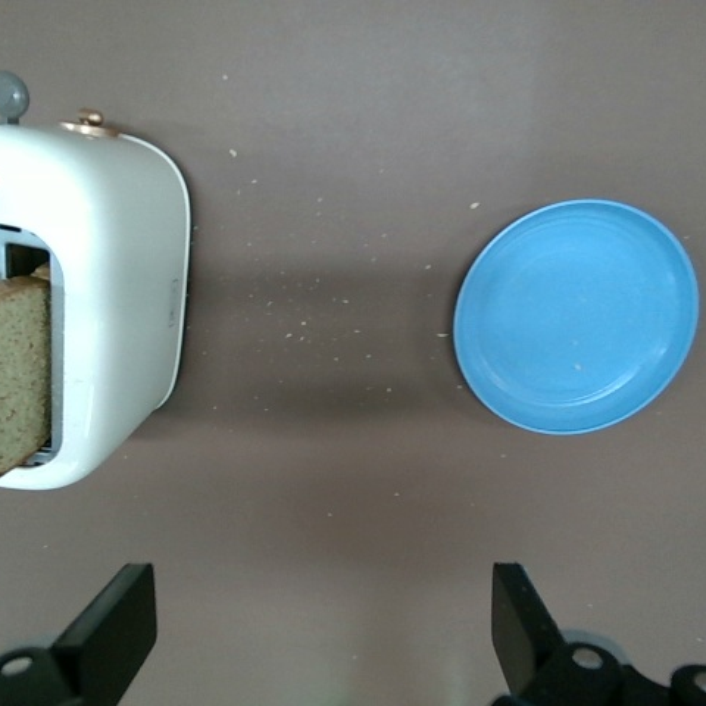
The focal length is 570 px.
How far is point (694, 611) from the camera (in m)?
0.585
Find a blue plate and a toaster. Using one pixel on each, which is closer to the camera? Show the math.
Blue plate: at (578, 305), depth ~ 48.0 cm
Toaster: at (81, 197), depth ~ 30.9 cm
Depths: 30.9 < 48.0
Closer to the camera: toaster
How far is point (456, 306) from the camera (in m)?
0.486
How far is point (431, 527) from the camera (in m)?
0.557
